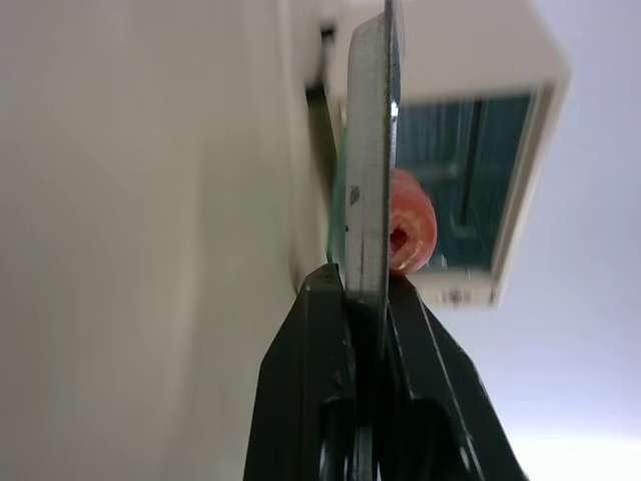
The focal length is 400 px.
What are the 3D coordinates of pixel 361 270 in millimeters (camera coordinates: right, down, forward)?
(7, 5, 67)

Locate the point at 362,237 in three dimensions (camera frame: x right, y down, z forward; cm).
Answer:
(0.7, -0.1, 6.6)

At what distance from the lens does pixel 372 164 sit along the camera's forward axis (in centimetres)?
6.4

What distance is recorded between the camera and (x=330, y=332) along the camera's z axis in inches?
2.43

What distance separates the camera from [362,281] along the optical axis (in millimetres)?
66

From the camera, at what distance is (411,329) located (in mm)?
64

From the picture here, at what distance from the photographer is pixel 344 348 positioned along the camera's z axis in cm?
5.9

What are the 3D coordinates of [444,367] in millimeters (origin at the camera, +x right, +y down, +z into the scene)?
(19, 19, 59)

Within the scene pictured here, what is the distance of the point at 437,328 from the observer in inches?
2.56

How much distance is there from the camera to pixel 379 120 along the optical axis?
0.208ft

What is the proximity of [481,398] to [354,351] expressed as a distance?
0.020 meters

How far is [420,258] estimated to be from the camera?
3.34 inches

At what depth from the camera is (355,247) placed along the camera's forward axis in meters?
0.068

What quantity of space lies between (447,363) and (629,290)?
900 mm
